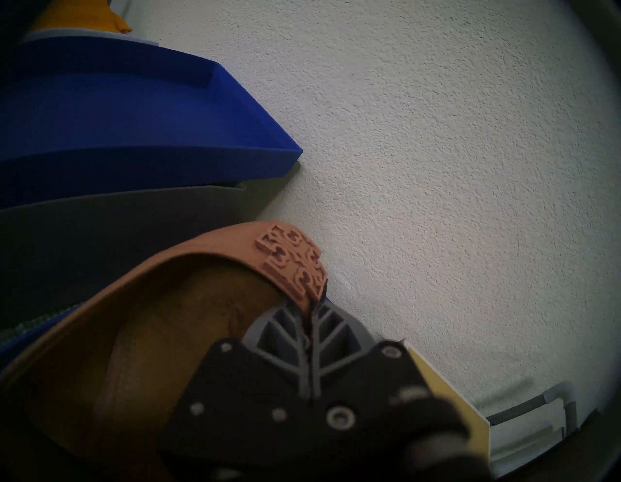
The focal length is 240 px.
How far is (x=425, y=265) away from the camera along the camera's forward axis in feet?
0.75

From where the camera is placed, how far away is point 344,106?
21.5cm

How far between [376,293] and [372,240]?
6.5 centimetres

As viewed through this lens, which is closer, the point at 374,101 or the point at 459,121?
the point at 459,121

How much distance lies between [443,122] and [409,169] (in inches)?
1.87

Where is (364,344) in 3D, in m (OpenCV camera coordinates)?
(0.018, 0.034, 0.072)

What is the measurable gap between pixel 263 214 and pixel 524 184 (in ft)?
0.90

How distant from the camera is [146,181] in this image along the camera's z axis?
12.8cm

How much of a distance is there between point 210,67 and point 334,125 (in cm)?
17.2

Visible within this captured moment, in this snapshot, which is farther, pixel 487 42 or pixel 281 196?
pixel 281 196

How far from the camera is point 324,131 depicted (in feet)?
0.76

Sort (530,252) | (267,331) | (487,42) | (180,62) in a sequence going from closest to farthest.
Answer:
(267,331) < (487,42) < (530,252) < (180,62)

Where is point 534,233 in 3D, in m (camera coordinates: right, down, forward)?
(0.196, -0.003, 0.172)

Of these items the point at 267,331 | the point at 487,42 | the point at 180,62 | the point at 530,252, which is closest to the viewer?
the point at 267,331

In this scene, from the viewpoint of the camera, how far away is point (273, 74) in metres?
0.23

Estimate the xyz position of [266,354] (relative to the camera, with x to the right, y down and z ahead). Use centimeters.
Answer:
(-1.2, 3.5, 6.8)

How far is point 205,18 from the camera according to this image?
0.805ft

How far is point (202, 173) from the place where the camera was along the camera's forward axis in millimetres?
157

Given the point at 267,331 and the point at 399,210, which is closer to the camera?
the point at 267,331

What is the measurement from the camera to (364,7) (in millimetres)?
173

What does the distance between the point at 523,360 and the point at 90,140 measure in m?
0.43

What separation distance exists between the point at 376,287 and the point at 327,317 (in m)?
0.19

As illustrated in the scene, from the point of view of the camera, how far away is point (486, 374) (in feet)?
0.76
